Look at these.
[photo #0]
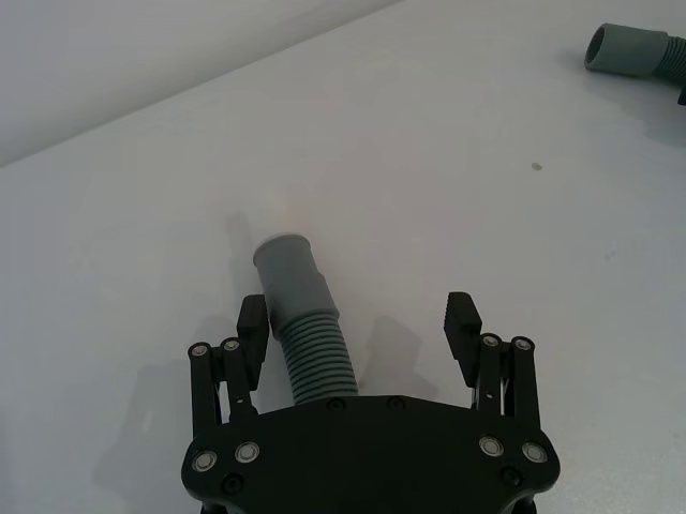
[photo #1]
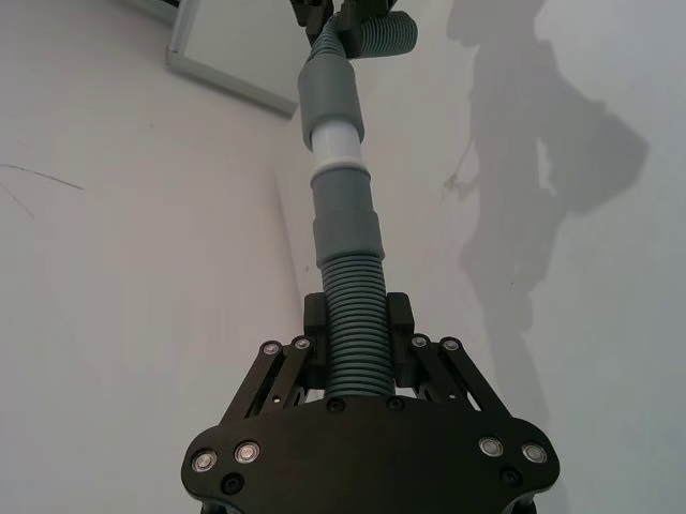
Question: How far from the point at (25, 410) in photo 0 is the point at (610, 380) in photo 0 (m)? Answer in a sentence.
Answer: Taking depth into account, the point at (610, 380) in photo 0 and the point at (25, 410) in photo 0 are 0.24 metres apart.

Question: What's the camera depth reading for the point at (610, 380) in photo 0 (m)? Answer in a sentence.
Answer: Seen from the camera, the point at (610, 380) in photo 0 lies at a depth of 0.19 metres.

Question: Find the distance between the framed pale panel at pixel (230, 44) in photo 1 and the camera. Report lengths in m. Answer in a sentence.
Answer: The distance from the camera to the framed pale panel at pixel (230, 44) in photo 1 comes out to 0.99 metres.

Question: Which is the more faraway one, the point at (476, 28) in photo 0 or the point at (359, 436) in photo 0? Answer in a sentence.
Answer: Checking the point at (476, 28) in photo 0 against the point at (359, 436) in photo 0, the farther from the camera turns out to be the point at (476, 28) in photo 0.

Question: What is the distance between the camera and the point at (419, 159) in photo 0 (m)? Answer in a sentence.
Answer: The distance from the camera to the point at (419, 159) in photo 0 is 0.24 metres.

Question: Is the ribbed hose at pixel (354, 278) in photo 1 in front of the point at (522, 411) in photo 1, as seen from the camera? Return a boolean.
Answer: True

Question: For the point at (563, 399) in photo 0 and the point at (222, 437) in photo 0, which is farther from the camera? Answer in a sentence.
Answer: Of the point at (563, 399) in photo 0 and the point at (222, 437) in photo 0, the one sitting further away is the point at (563, 399) in photo 0.

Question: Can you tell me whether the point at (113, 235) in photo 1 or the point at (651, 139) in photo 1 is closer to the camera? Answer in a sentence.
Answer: In the comparison between the point at (113, 235) in photo 1 and the point at (651, 139) in photo 1, the closer to the camera is the point at (651, 139) in photo 1.

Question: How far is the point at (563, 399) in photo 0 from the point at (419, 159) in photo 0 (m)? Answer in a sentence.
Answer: The distance separating the point at (563, 399) in photo 0 and the point at (419, 159) in photo 0 is roughly 0.14 metres.

